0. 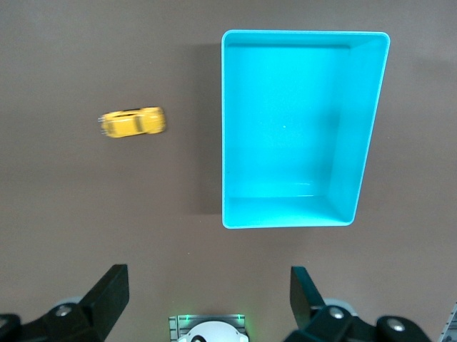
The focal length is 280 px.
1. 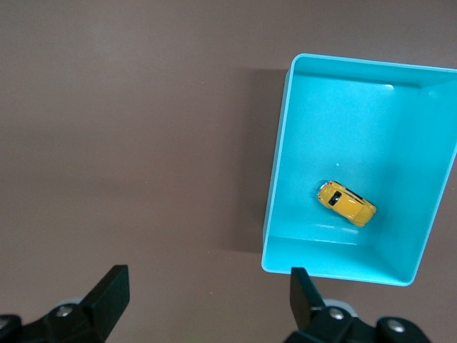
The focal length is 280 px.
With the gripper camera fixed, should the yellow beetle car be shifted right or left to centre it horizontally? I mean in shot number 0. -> right
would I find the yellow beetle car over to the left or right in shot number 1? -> right
